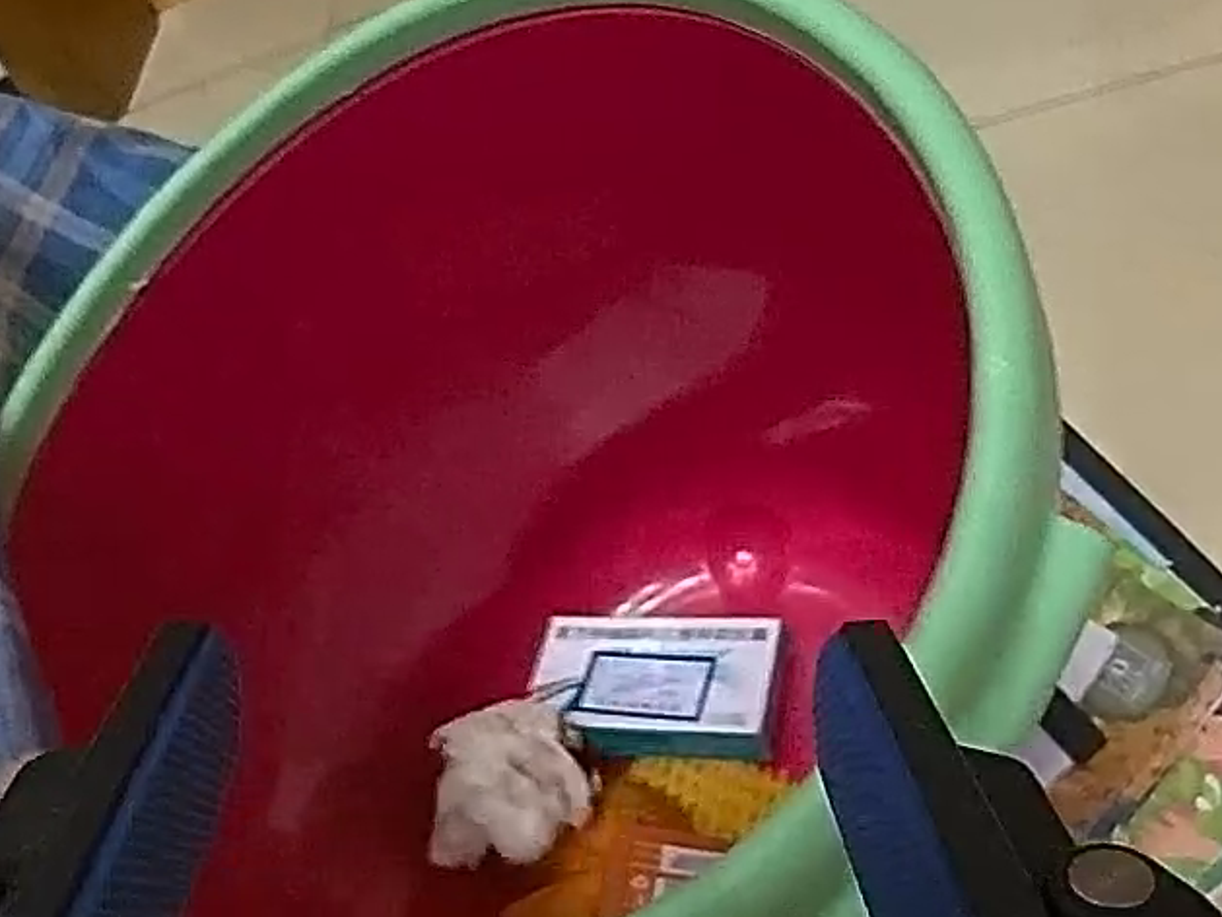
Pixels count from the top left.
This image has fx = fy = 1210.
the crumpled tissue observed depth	38 centimeters
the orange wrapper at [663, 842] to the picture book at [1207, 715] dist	19 centimeters
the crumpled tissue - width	5 centimeters
